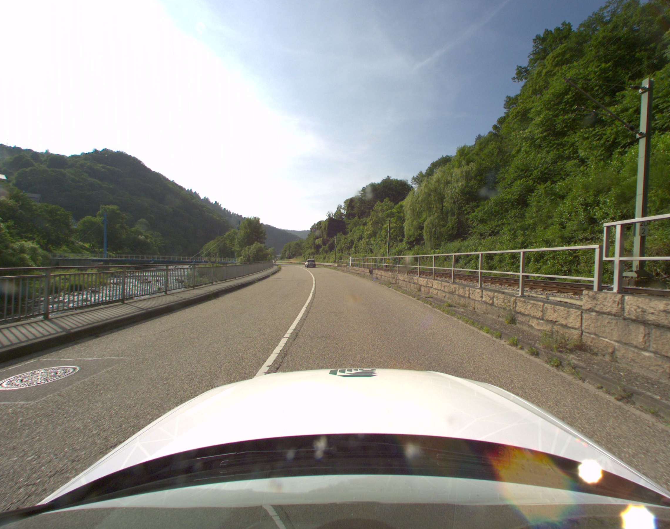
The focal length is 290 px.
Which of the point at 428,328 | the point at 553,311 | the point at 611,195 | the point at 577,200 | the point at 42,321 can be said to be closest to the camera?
the point at 553,311

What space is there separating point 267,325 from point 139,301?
5781 mm

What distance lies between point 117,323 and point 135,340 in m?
1.74

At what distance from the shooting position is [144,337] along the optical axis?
634 centimetres

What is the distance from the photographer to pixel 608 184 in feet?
52.4

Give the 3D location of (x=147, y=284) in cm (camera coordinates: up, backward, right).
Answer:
(-70, -1077, -678)

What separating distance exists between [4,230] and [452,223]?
2054 inches

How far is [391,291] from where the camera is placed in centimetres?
1390

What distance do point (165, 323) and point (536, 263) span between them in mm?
17371

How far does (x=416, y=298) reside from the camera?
1090cm

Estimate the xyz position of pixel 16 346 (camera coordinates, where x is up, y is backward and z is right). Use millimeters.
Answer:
(-1356, -5121, -5359)

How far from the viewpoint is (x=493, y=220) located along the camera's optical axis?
81.3 ft

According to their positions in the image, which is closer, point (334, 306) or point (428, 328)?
point (428, 328)

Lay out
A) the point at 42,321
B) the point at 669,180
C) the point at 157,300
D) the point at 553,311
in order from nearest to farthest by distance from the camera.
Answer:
the point at 553,311
the point at 42,321
the point at 157,300
the point at 669,180

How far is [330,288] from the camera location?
15.8 meters

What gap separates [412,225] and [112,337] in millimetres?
35239

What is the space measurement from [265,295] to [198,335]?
7.10m

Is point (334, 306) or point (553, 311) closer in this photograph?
point (553, 311)

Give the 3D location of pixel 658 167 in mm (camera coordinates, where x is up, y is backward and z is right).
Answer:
(4736, -13244, 16018)

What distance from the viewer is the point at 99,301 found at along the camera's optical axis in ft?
28.3

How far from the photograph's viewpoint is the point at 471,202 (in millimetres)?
28951

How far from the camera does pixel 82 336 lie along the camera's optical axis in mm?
6283

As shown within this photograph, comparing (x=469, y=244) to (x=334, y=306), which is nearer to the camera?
(x=334, y=306)
